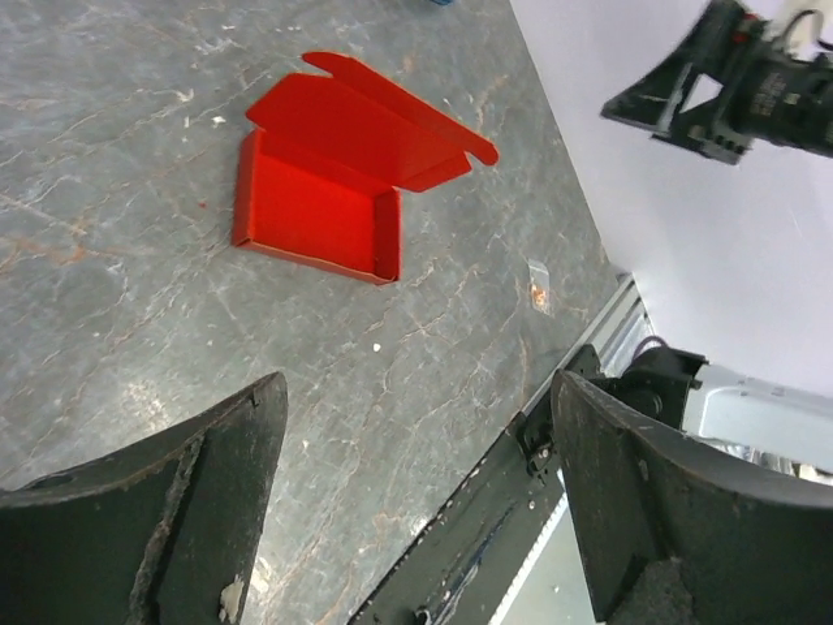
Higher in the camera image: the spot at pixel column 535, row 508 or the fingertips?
the fingertips
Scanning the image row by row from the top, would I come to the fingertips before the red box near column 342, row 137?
no
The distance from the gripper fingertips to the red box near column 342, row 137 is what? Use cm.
25.3 cm
